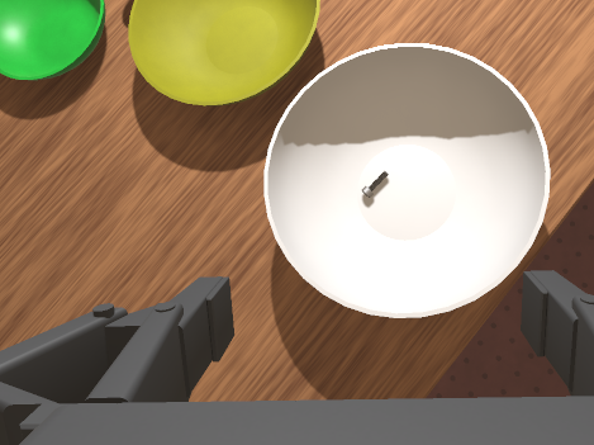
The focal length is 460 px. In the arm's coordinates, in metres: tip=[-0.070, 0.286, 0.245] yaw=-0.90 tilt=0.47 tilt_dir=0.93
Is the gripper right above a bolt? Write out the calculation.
Bolt: pixel (374, 185)
Going straight down, the gripper lands at: (409, 308)
Offset right in the image ~ -0.027 m
Offset up in the image ~ 0.098 m
Image right, in the arm's axes = (cos(yaw), sin(yaw)) = (cos(-0.90), sin(-0.90)) = (0.622, -0.783)
Image up, in the arm's axes = (-sin(yaw), cos(yaw)) = (0.783, 0.622)
Move = offset right * image right + offset up * image up = -0.027 * (0.622, -0.783) + 0.098 * (0.783, 0.622) = (0.060, 0.082) m
Target = tip + move = (-0.070, 0.286) + (0.060, 0.082) = (-0.010, 0.368) m
Length of the move = sqrt(0.060**2 + 0.082**2) = 0.102 m
Lined up (within 0.02 m)? 0.102 >= 0.02, so no
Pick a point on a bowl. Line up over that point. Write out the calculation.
Bowl: pixel (432, 189)
Going straight down, the gripper lands at: (409, 308)
Offset right in the image ~ 0.019 m
Offset up in the image ~ 0.093 m
Image right, in the arm's axes = (cos(yaw), sin(yaw)) = (cos(-0.90), sin(-0.90)) = (0.622, -0.783)
Image up, in the arm's axes = (-sin(yaw), cos(yaw)) = (0.783, 0.622)
Move = offset right * image right + offset up * image up = 0.019 * (0.622, -0.783) + 0.093 * (0.783, 0.622) = (0.085, 0.043) m
Target = tip + move = (-0.070, 0.286) + (0.085, 0.043) = (0.015, 0.329) m
Length of the move = sqrt(0.085**2 + 0.043**2) = 0.095 m
Lined up already (within 0.02 m)? 0.095 >= 0.02, so no
